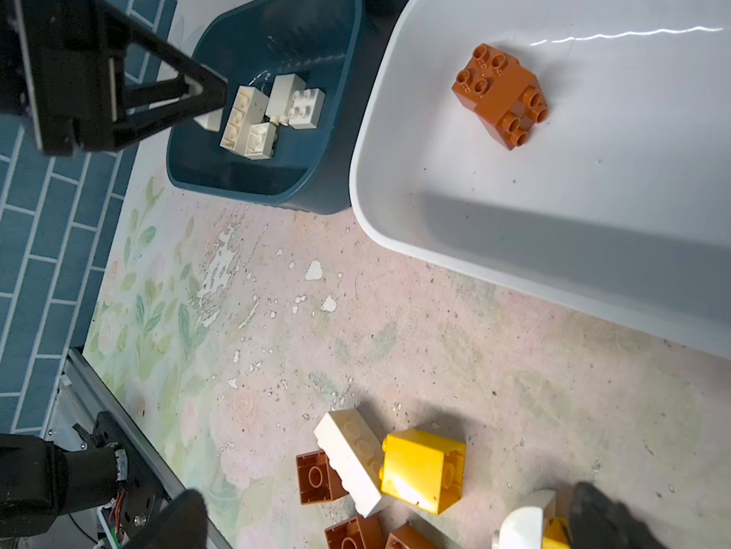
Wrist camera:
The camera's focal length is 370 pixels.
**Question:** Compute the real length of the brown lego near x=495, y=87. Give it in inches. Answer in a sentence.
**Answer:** It measures roughly 2 inches.

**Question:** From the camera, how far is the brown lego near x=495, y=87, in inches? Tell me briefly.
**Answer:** Looks like 9 inches.

